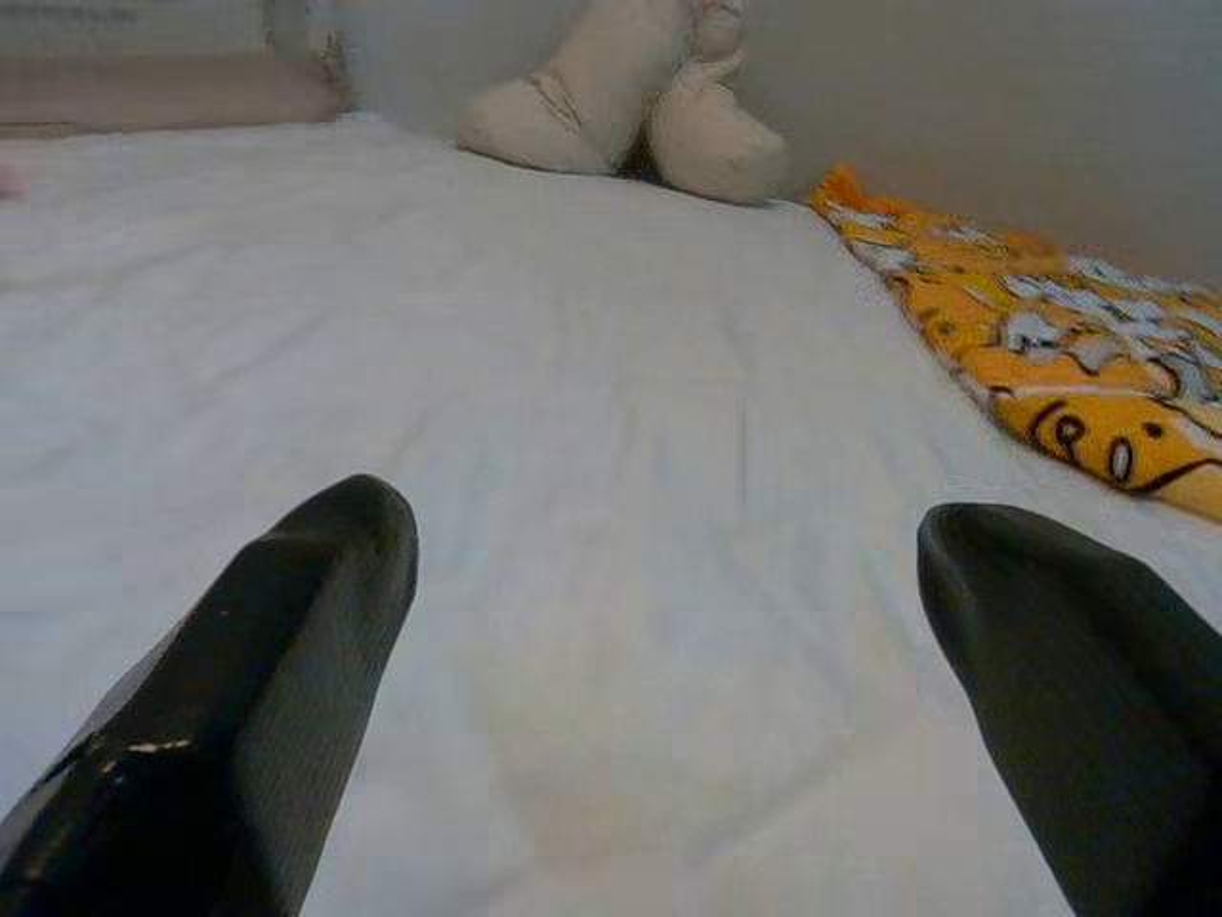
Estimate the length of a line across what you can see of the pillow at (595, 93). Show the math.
Real size: about 16.9 cm
Edges: (558, 50), (633, 138)
Apparent size = sqrt((633 - 558)^2 + (138 - 50)^2) = 116 px
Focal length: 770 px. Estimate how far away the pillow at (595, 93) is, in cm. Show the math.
Distance = focal length * real size / apparent size = 770 * 16.9 / 116 = 112.2 cm
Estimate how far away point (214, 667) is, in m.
0.061
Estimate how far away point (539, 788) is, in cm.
19.8
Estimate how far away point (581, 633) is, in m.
0.240
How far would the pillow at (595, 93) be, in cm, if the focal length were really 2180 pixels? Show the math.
Distance = focal length * real size / apparent size = 2180 * 16.9 / 116 = 317.6 cm
